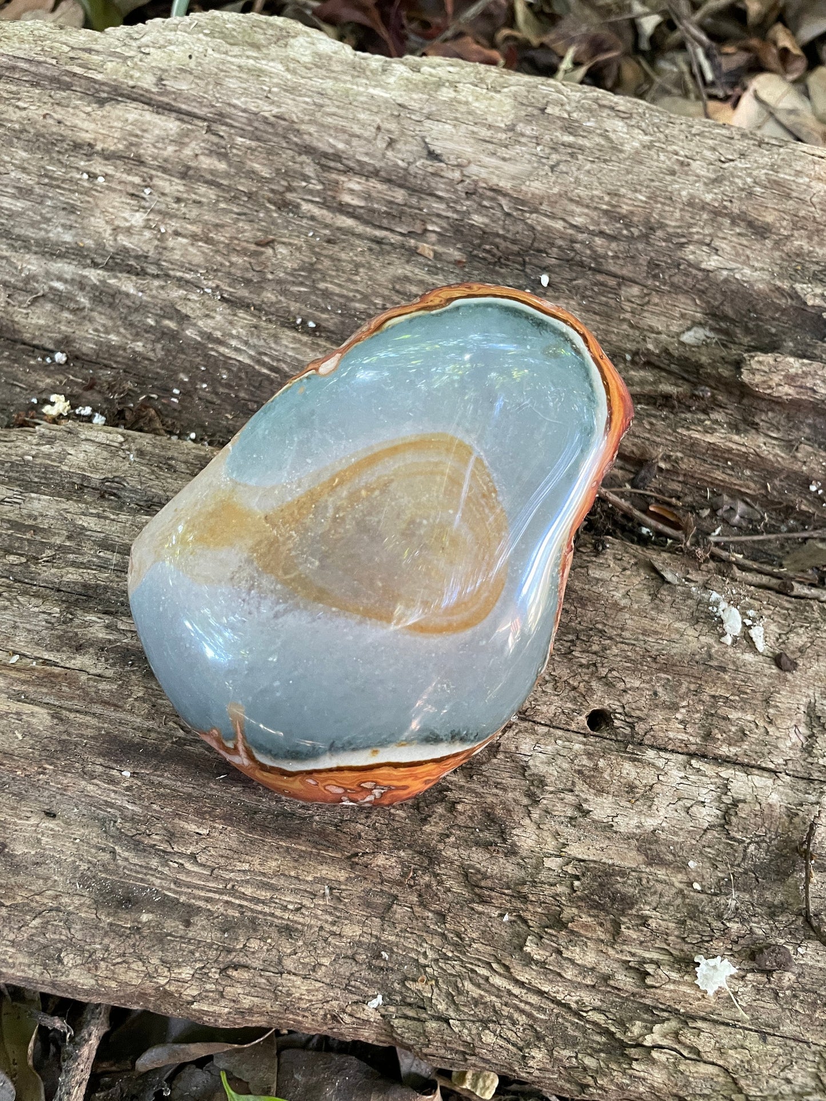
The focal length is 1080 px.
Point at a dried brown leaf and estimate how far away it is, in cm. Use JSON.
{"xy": [190, 1052], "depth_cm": 25.7}
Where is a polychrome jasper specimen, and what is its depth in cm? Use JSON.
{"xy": [384, 548], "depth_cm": 20.1}
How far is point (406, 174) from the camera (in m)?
0.268
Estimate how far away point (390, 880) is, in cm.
24.1
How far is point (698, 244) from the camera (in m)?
0.272
